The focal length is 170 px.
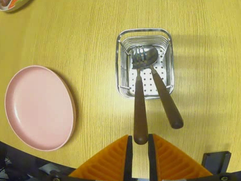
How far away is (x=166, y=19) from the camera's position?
30.8cm

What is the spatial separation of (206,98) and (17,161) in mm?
1202

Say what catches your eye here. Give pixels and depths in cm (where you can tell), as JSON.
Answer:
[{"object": "spoon", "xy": [167, 105]}, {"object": "wire cutlery holder", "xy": [145, 63]}, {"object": "fork", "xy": [140, 105]}, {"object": "pink plate", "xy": [40, 108], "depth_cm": 35.9}]

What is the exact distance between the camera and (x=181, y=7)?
11.84 inches

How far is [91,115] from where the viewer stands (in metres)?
0.336

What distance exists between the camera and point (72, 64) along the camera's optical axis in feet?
1.152

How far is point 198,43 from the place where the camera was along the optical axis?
0.292m

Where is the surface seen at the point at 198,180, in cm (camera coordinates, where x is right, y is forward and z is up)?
(3.8, 7.0, -5.6)

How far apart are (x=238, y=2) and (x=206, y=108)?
290 millimetres

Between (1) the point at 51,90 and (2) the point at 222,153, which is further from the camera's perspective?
(1) the point at 51,90

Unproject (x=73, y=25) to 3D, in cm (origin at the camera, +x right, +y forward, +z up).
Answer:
(-11.2, 35.6, 16.8)

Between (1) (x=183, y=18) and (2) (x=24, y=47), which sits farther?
(2) (x=24, y=47)

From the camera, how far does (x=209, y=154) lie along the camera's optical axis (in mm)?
270

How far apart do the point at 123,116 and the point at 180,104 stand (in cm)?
11.1

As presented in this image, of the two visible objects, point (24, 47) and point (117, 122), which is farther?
point (24, 47)

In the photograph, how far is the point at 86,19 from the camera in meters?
0.350

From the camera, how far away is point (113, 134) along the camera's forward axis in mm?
325

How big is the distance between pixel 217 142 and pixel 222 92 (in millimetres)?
112
